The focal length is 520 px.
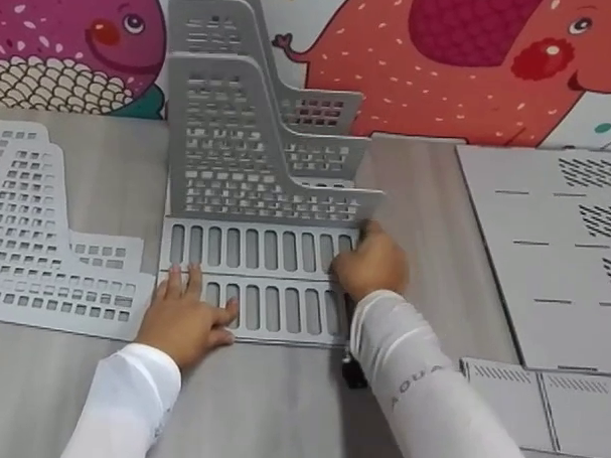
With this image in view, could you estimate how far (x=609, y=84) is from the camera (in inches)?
30.21

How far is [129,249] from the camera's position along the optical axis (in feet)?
2.085

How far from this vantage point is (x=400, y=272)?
0.640 m

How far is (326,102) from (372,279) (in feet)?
0.914

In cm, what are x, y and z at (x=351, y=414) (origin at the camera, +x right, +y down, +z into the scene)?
(4.5, 19.7, 59.3)

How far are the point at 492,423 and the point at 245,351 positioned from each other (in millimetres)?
262

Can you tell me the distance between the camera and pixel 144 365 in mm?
449

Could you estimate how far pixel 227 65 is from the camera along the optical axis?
0.471m

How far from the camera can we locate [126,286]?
0.605 metres

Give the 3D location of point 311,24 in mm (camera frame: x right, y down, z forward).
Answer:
(6, -249, 657)

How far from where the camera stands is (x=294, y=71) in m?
0.712

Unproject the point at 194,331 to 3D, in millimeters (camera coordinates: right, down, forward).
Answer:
(-111, 104, 524)

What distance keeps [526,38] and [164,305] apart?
0.531m

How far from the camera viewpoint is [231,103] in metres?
0.508

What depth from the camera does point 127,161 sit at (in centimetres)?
71.3

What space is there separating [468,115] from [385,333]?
402 mm
